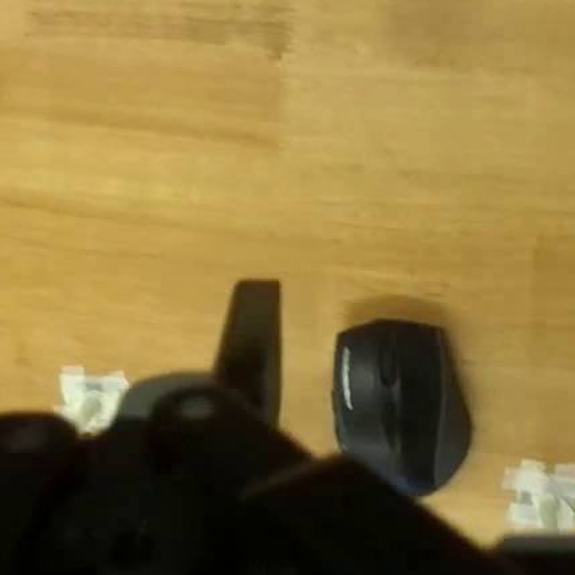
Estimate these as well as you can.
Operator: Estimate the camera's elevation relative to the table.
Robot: 0.478 m
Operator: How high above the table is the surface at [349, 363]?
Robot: 0.026 m
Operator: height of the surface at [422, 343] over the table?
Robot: 0.018 m
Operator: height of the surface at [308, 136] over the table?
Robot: 0.000 m
